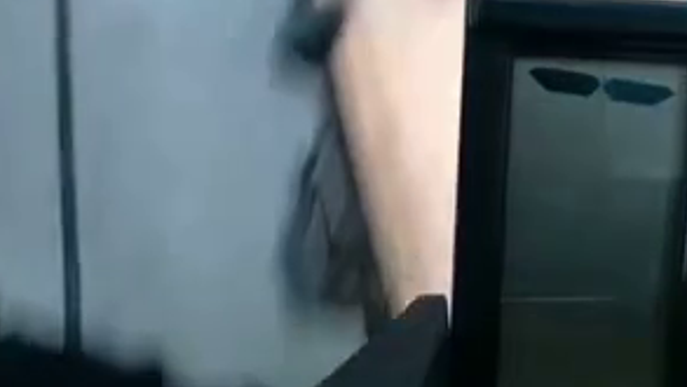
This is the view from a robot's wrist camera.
the surface at (x=294, y=31) camera distance: 50.1 cm.
camera range to the surface at (x=542, y=343): 9.3 cm.
far object the surface at (x=563, y=205) vs the surface at (x=402, y=109): The surface at (x=402, y=109).
point-to-point distance the surface at (x=481, y=160)–the surface at (x=638, y=263): 2.3 cm.
distance from camera to the surface at (x=655, y=362): 9.0 cm.
the surface at (x=655, y=362) / the surface at (x=542, y=343) distance: 1.4 cm.
the surface at (x=402, y=109) to the surface at (x=563, y=205) dist: 33.9 cm.
